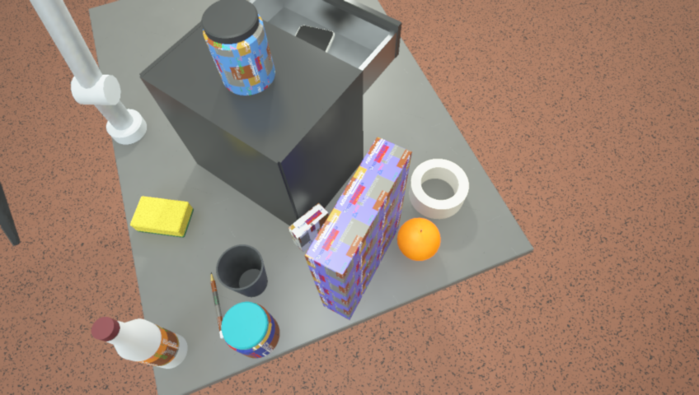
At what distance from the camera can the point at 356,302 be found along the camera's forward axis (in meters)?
0.783

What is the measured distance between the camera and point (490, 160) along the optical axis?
2031 millimetres

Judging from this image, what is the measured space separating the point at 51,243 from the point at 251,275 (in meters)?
1.543

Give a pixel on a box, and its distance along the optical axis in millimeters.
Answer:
(359, 228), 576 millimeters

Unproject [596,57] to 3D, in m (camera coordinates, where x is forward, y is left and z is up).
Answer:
(2.289, -1.291, 0.735)

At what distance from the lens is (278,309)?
0.819m

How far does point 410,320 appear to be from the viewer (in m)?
1.717

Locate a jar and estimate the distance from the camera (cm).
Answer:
[250,330], 70.0 cm

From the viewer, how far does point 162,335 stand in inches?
27.53

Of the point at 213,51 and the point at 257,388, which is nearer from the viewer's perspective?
the point at 213,51

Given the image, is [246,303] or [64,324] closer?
[246,303]

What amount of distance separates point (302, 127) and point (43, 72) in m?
2.394

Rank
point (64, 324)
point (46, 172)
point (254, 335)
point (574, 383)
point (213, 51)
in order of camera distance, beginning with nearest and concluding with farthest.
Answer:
point (213, 51) → point (254, 335) → point (574, 383) → point (64, 324) → point (46, 172)

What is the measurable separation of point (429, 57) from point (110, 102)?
179.6 centimetres

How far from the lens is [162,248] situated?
88.2cm

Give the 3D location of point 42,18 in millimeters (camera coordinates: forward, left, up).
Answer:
(748, 525, 306)

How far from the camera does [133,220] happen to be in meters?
0.874

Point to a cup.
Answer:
(242, 271)

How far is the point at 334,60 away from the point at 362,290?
1.311 feet

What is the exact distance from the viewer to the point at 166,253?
877 millimetres
